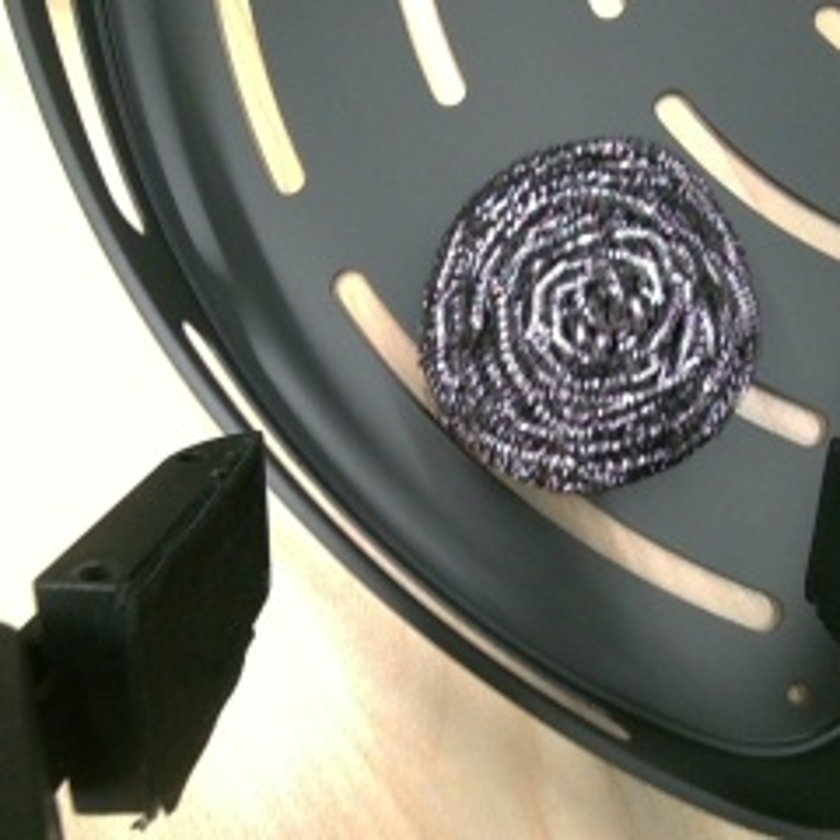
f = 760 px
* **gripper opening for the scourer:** 2.3 inches
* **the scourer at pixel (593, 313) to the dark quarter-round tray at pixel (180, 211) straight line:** 3.8 inches
